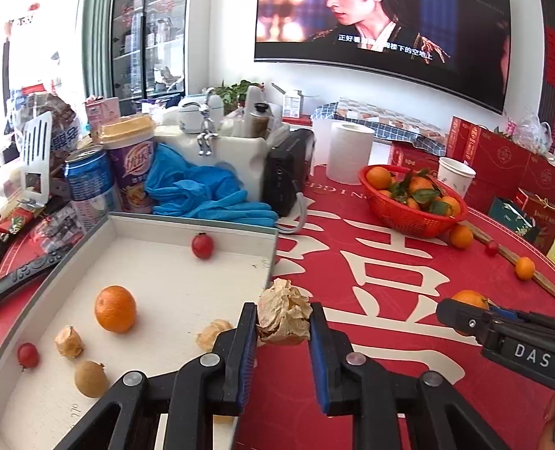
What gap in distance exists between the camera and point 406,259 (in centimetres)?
27.0

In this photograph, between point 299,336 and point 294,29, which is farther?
point 294,29

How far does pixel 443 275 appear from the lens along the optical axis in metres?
0.25

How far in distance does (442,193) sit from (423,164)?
3.555 feet

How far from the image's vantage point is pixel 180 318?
0.19 m

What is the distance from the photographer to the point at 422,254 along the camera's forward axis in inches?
10.92

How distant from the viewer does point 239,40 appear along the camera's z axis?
1593 millimetres

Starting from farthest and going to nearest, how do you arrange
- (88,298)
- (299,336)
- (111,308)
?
1. (88,298)
2. (111,308)
3. (299,336)

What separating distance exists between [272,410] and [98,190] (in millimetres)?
283

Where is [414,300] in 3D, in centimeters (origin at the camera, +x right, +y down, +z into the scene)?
(13.4, 7.2, 21.7)

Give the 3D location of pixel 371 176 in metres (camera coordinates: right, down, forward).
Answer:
(0.130, -0.070, 0.338)

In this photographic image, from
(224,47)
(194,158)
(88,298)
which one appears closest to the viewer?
(88,298)

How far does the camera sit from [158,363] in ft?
0.50

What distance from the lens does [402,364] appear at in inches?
6.32

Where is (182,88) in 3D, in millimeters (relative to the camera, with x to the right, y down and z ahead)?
(-726, -1070, 1697)

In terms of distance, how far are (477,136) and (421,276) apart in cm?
128.8

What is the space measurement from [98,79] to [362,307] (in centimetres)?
261.2

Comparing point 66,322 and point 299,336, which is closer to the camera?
point 299,336

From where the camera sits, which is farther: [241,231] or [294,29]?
[294,29]

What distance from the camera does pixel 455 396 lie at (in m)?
0.05

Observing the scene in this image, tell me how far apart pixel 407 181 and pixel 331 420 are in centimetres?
28.5

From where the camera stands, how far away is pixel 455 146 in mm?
1179

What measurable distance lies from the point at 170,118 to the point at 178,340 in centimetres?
33.2
